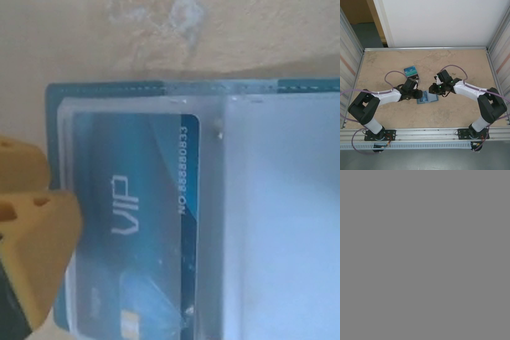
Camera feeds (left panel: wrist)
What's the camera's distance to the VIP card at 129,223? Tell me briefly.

The camera sees the VIP card at 129,223 at a depth of 0.166 m.

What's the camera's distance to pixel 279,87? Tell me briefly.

The camera sees pixel 279,87 at a depth of 0.141 m.

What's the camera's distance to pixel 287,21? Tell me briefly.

The camera sees pixel 287,21 at a depth of 0.143 m.

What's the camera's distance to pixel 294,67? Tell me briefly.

The camera sees pixel 294,67 at a depth of 0.144 m.

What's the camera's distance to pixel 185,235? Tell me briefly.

The camera sees pixel 185,235 at a depth of 0.154 m.

